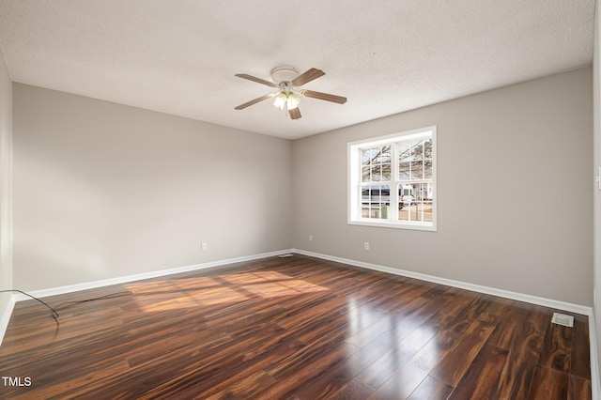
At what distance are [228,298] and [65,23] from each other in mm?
3020

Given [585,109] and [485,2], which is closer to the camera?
[485,2]

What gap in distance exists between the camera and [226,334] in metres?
2.43

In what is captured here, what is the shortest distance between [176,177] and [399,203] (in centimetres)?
373

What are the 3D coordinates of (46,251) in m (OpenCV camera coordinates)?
(-3.17, 0.64, 3.37)

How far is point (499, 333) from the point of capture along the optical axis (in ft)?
7.91

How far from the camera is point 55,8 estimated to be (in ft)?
6.43

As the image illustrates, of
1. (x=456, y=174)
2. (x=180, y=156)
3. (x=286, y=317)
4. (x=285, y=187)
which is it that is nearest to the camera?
(x=286, y=317)

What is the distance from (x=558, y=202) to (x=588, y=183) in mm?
297

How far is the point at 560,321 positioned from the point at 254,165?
192 inches

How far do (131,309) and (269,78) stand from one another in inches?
118

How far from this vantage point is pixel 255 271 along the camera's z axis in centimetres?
452

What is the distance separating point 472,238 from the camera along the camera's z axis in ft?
11.6

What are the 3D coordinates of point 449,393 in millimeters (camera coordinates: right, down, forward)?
(926, 1206, 1681)

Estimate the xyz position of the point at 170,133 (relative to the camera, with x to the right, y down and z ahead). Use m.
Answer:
(-2.11, -1.07, 4.38)

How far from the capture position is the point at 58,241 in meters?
3.45

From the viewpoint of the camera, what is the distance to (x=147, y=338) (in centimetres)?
237

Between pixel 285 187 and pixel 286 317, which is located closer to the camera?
pixel 286 317

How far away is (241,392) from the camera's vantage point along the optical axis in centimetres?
169

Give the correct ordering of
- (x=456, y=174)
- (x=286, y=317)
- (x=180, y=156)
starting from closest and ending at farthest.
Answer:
(x=286, y=317) → (x=456, y=174) → (x=180, y=156)

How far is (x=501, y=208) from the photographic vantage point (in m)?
3.30

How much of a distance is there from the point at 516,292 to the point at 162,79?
4809 mm
